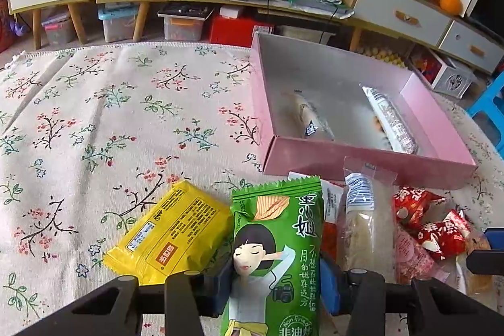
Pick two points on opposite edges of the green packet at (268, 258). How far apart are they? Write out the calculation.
Actual span ≈ 4.0 cm
Edge pixels: (233, 257), (318, 260)
Span in the image = √((318 − 233)² + (260 − 257)²) = 85 px
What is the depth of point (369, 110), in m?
0.37
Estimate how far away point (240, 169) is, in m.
0.26
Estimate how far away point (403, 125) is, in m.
0.31
